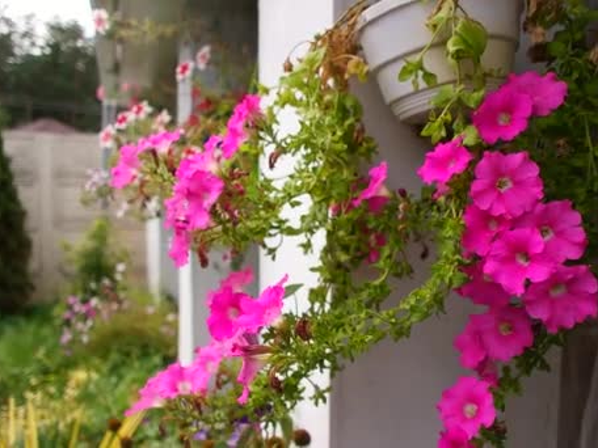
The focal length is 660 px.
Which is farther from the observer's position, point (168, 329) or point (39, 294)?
point (39, 294)

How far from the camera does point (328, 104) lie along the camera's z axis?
3.38 feet

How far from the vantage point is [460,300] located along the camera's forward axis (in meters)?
1.11

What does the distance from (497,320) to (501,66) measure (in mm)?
354

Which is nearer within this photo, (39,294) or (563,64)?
(563,64)

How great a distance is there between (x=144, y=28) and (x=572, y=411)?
2.75m

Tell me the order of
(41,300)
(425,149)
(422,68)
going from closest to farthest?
1. (422,68)
2. (425,149)
3. (41,300)

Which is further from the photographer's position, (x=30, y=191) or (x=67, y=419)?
(x=30, y=191)

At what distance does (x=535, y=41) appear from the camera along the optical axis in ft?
3.08

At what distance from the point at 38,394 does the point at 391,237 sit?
3021 millimetres

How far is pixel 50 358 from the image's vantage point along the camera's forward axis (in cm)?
469

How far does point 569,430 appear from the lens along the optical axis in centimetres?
107

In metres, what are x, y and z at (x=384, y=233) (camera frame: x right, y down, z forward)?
(0.13, 0.02, 1.03)

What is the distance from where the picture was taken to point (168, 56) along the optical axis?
14.8ft

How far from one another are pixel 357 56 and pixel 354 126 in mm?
108

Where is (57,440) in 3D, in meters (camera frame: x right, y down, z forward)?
(-0.70, 0.63, 1.95)

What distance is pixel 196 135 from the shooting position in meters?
2.20

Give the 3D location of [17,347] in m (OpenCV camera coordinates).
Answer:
(-2.17, 0.96, 5.22)

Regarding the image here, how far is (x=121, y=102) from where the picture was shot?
570 cm

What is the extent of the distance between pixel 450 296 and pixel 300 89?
1.39 feet

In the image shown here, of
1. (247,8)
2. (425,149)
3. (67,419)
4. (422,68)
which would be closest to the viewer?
(422,68)

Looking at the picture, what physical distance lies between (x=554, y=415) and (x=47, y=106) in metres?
13.1

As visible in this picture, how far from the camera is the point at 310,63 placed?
1035mm
